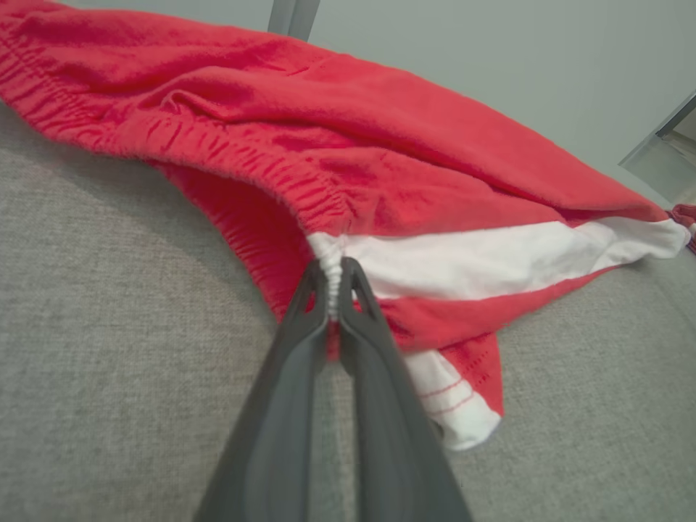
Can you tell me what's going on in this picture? A dark two-fingered gripper is holding the elastic edge of a red garment with a white stripe, above a grey fabric-like surface.
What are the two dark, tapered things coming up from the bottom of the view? They are the fingers of a gripper.
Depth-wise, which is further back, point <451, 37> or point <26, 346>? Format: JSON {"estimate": "point <451, 37>"}
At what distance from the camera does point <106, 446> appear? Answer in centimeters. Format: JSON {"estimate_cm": 7.9}
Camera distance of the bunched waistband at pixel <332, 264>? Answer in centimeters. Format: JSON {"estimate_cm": 9.8}
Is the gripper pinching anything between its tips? Yes, its tips are pinching the edge of a garment.
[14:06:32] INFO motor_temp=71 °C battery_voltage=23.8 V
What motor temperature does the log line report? The log line reports a motor temperature of 71 °C.
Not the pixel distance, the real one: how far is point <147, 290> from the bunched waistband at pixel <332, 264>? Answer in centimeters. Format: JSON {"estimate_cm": 5.8}
